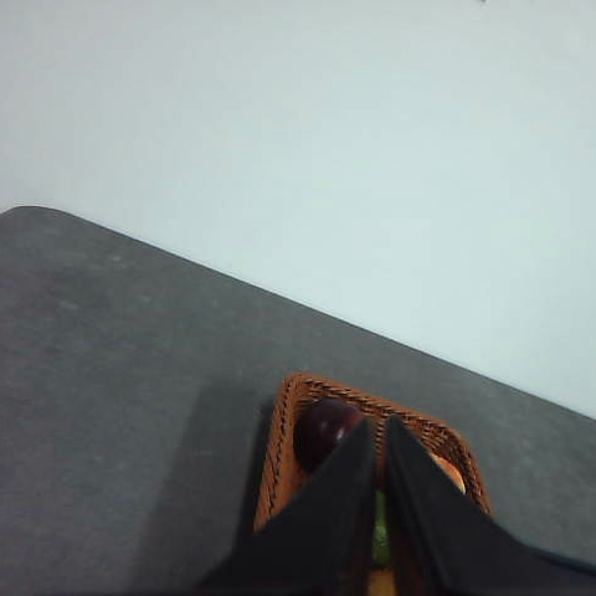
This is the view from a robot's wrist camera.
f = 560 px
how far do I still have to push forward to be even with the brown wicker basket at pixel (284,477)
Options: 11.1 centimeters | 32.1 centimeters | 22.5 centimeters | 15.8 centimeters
22.5 centimeters
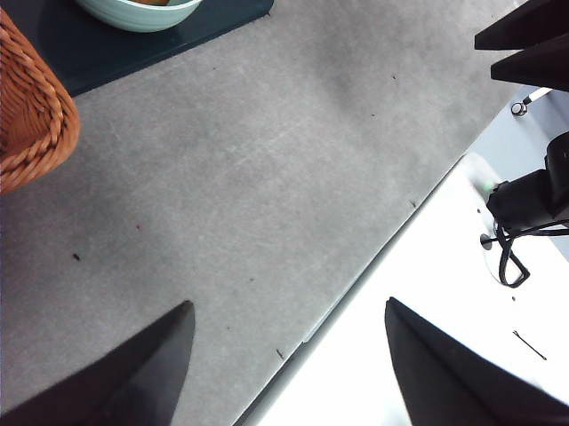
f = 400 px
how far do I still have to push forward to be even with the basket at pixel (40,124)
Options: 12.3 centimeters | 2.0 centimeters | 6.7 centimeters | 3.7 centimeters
12.3 centimeters
